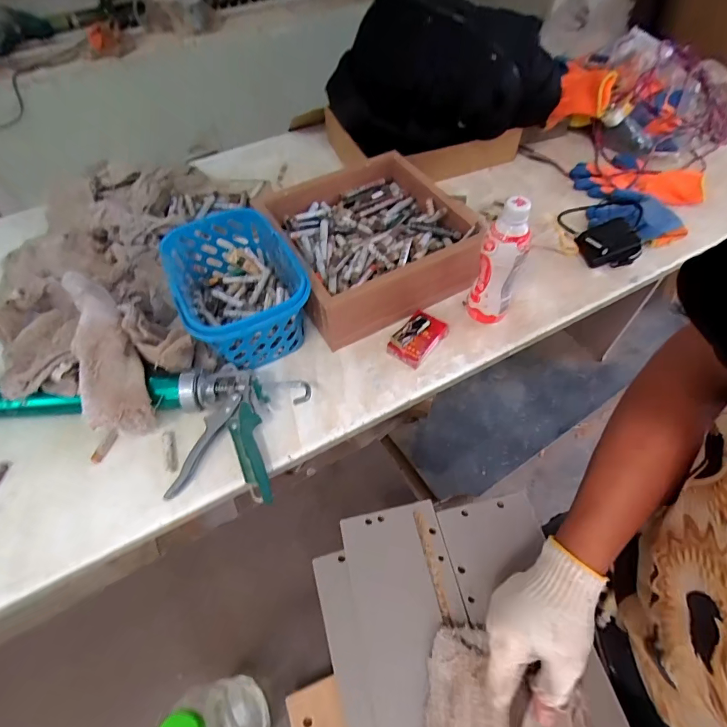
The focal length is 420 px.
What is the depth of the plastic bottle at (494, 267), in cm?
61.4
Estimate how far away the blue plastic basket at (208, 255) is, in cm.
65.7
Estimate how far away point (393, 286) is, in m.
0.688
